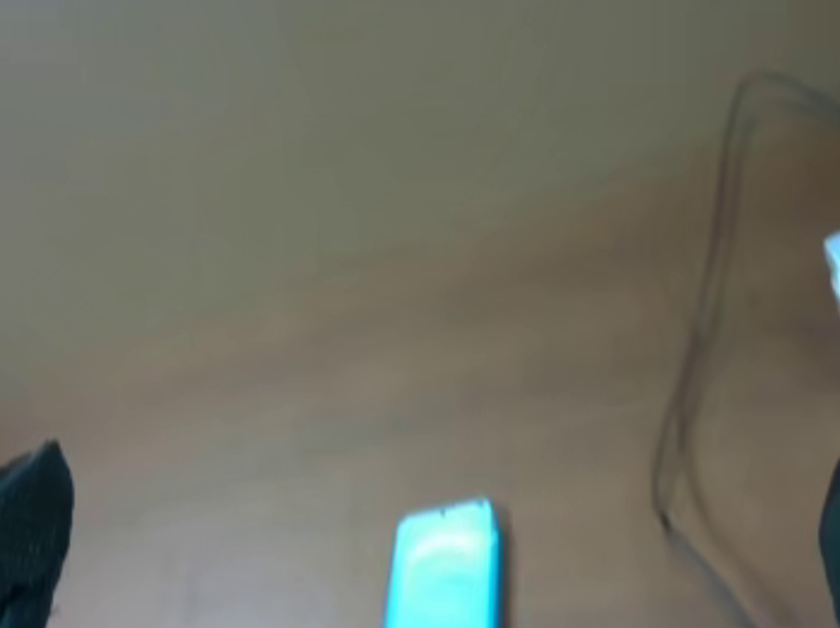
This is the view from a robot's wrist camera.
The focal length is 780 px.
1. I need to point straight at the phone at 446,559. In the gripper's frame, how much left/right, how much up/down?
Left: 0.2 cm / down: 30.9 cm
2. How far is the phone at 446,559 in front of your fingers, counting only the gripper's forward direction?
Approx. 26.1 cm
